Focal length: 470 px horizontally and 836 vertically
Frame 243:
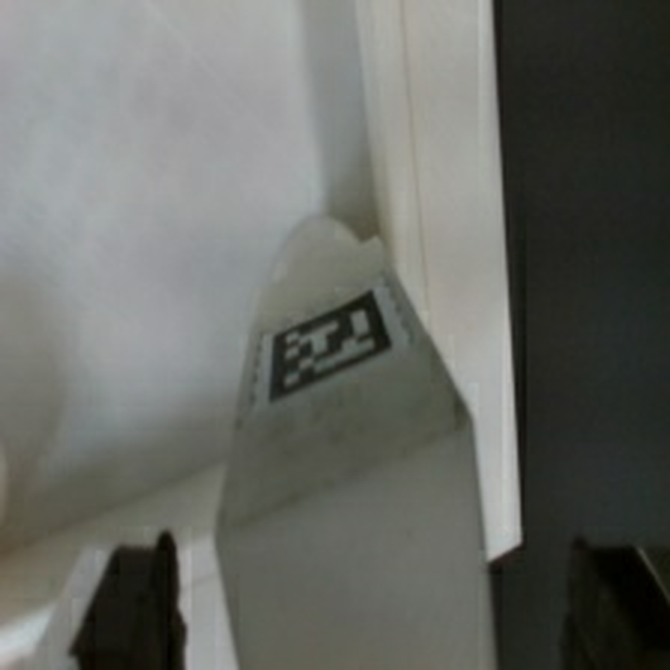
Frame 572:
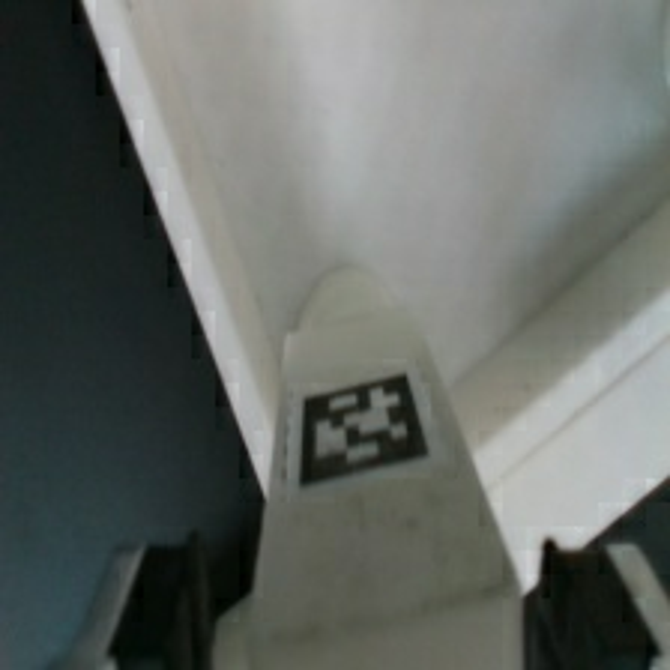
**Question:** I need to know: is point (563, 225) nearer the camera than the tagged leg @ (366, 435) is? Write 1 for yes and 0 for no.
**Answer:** 0

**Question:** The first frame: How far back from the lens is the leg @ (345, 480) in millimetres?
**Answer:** 58 mm

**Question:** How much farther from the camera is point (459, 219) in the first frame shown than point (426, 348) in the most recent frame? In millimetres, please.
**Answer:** 24 mm

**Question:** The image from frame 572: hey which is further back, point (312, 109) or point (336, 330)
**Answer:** Point (312, 109)

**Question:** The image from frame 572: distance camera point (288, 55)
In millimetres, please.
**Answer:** 127 mm

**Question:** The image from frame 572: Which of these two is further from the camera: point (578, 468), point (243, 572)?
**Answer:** Point (243, 572)

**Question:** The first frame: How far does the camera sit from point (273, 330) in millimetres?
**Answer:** 100 mm

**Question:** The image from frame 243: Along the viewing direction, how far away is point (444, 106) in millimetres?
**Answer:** 114 mm

